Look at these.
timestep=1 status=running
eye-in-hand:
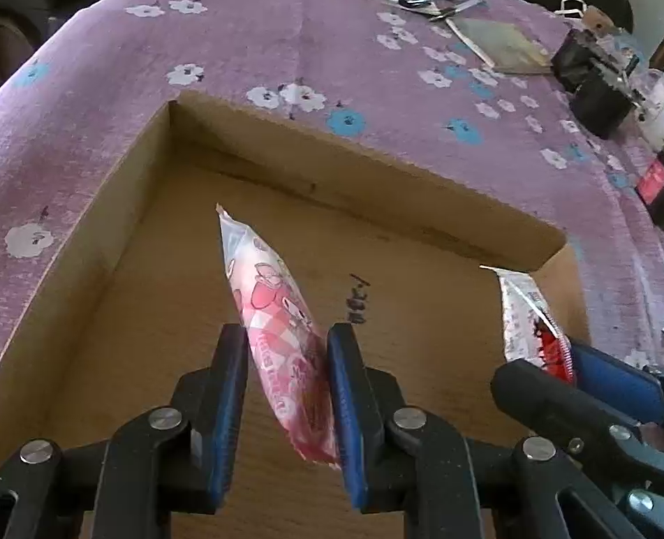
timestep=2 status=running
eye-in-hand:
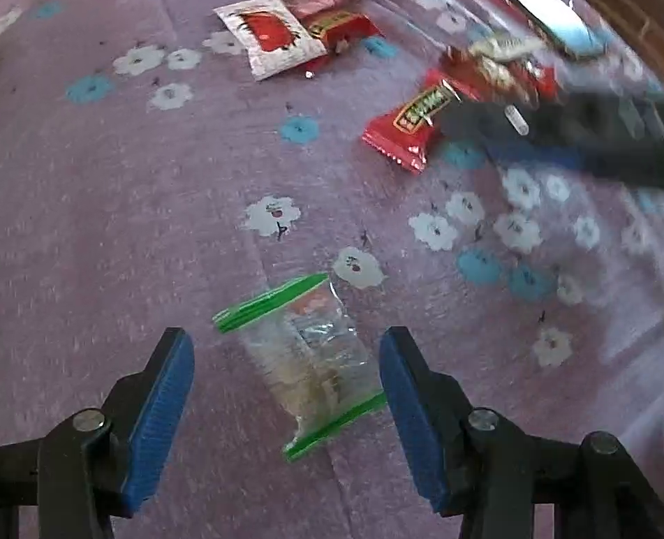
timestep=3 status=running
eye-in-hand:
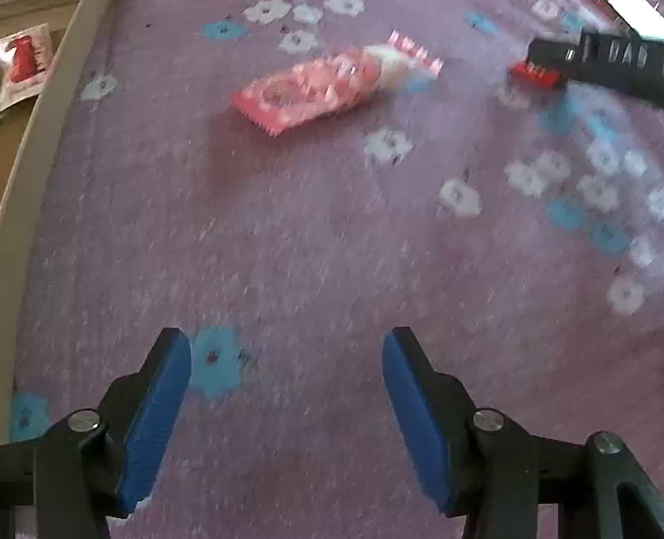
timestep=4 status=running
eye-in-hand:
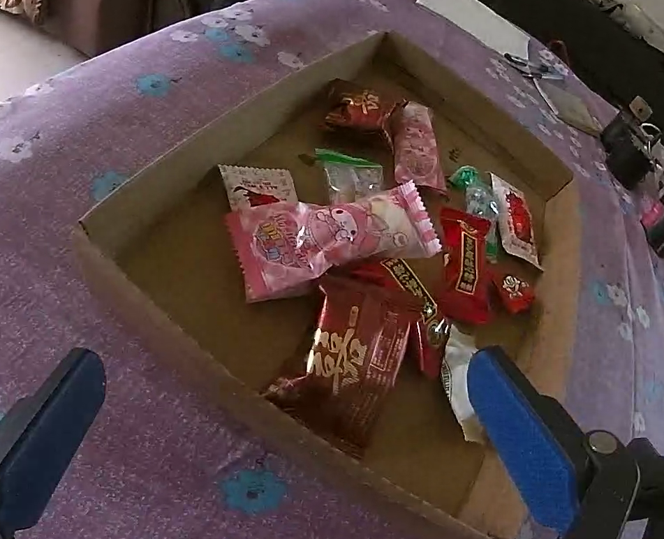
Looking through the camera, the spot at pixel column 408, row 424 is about 0.179 metres away.
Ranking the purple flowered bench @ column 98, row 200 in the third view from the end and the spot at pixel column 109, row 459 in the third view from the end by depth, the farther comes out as the purple flowered bench @ column 98, row 200 in the third view from the end.
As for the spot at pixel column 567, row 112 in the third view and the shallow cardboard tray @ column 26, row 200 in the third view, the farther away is the spot at pixel column 567, row 112 in the third view.
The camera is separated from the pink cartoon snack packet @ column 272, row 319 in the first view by 0.109 metres.
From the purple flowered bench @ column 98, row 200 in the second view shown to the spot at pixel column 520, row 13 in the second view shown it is 0.366 metres.
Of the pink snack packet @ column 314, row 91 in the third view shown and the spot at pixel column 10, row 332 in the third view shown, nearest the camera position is the spot at pixel column 10, row 332 in the third view shown.
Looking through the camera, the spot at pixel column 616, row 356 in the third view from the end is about 0.167 metres away.
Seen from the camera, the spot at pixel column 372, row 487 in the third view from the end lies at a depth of 0.123 metres.
